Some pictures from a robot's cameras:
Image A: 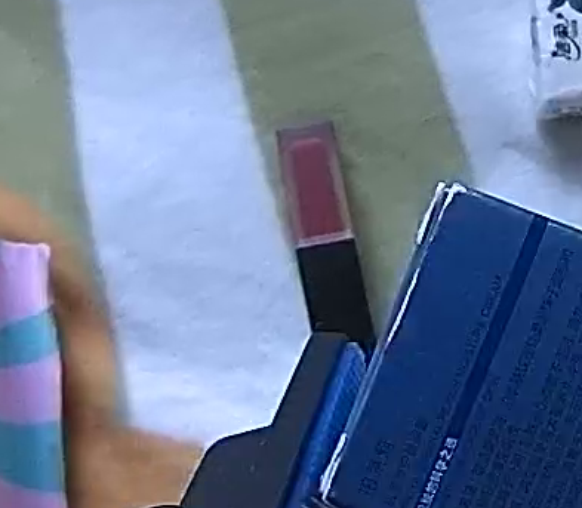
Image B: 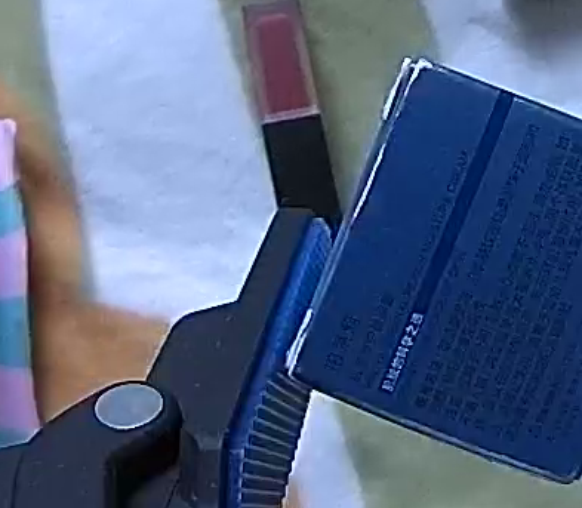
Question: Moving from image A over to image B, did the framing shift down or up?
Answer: Down

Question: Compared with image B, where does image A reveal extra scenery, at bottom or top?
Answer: Top

